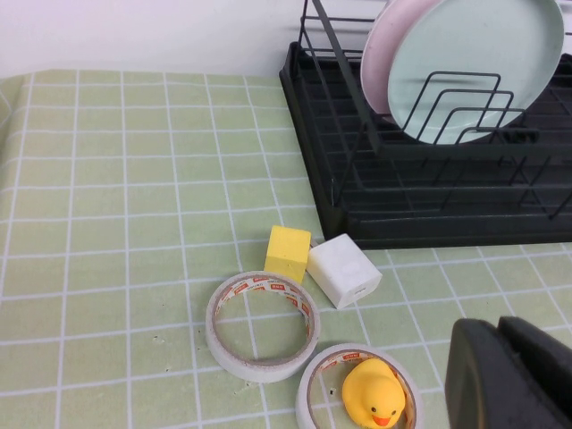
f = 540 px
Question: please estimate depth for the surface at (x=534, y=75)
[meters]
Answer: 0.60

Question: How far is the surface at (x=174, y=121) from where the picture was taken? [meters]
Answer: 0.62

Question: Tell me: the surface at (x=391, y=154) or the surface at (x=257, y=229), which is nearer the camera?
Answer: surface at (x=391, y=154)

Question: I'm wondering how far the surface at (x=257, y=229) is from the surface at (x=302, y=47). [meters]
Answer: 0.30

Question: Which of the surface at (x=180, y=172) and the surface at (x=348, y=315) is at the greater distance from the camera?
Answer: surface at (x=180, y=172)

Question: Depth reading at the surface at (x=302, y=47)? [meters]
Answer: 0.70

